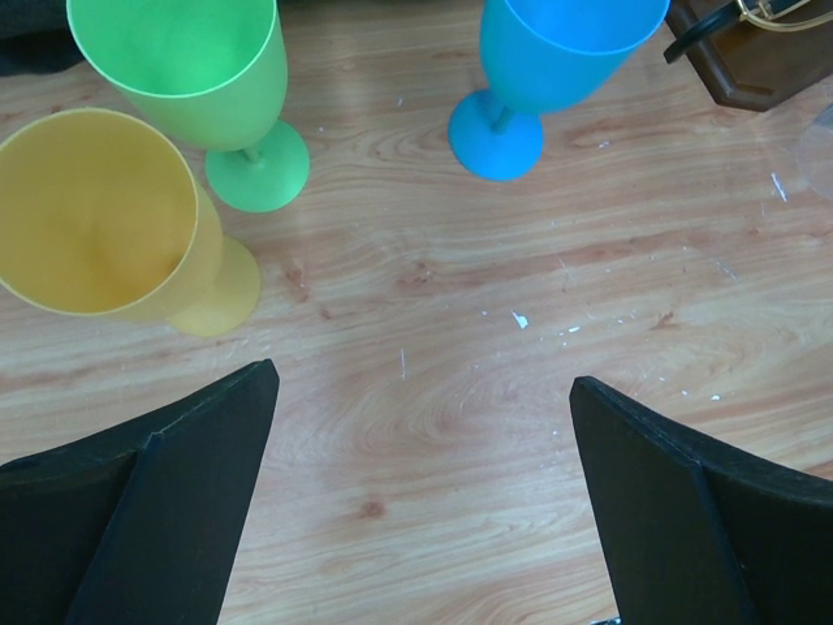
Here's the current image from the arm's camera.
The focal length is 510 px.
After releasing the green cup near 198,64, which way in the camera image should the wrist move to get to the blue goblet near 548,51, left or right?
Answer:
right
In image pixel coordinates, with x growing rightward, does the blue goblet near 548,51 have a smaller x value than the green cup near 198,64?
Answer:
no
